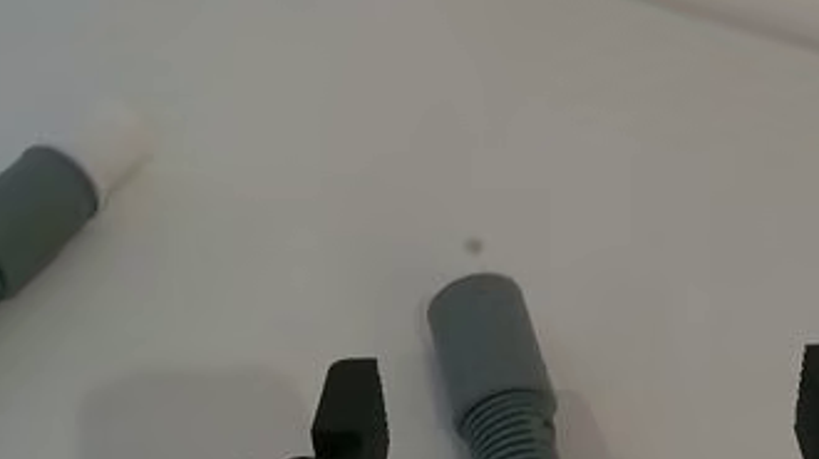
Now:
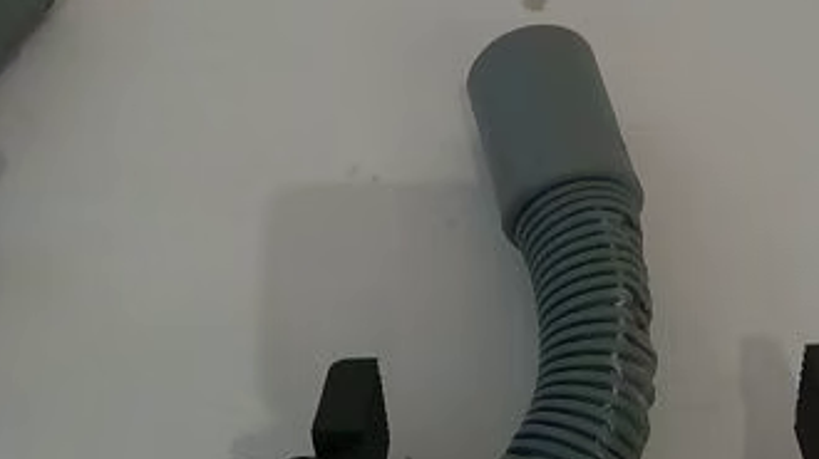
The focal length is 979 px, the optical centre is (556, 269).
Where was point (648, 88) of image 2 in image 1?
[554, 328]
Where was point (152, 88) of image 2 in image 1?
[169, 298]
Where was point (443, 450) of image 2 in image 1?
out of view
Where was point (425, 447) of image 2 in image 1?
out of view
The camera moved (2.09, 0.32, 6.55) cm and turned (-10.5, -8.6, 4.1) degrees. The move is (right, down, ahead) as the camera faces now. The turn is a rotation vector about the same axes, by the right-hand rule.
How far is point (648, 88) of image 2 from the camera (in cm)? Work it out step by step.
Same point in image 1: (554, 328)
Lens distortion: small
With the camera's turn undone = (554, 328) rotated by (10.5, 8.6, -4.1) degrees = (701, 142)
Shift in y = 142 - 88 = 54 px
Pixels from centre = 142 - 269 = -127 px
Depth = (focal length * move down - pixels from centre * move ahead) / shift = (979 * 0.32 - (-127) * 6.55) / 54 = (313.28 - (-831.85)) / 54 = 1145.13 / 54 = 21.2 cm
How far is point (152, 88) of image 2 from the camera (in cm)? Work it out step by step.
Same point in image 1: (169, 298)
Lens distortion: small
With the camera's turn undone = (169, 298) rotated by (10.5, 8.6, -4.1) degrees = (325, 142)
Shift in x = 325 - 152 = 173 px
Pixels from centre = 325 - 556 = -231 px
Depth = (focal length * move right - pixels from centre * move ahead) / shift = (979 * 2.09 - (-231) * 6.55) / 173 = (2046.11 - (-1513.05)) / 173 = 3559.16 / 173 = 20.6 cm
